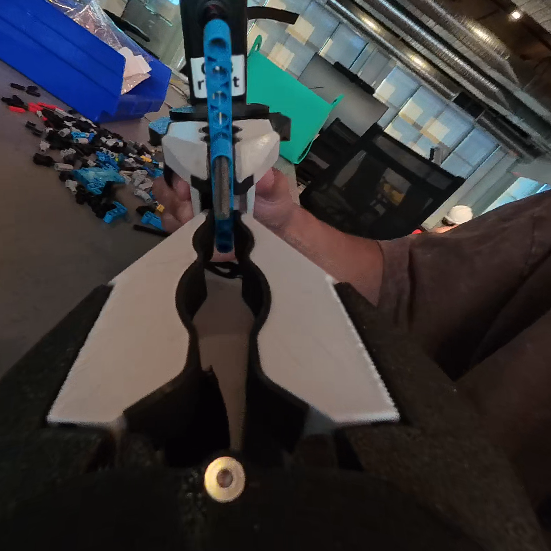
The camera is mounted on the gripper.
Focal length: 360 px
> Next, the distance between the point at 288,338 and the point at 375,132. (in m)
1.646 meters
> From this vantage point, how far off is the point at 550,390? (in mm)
297 millimeters
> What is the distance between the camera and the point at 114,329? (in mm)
78 millimeters
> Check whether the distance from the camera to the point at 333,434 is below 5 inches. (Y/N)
Y
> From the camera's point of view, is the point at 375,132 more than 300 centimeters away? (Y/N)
N
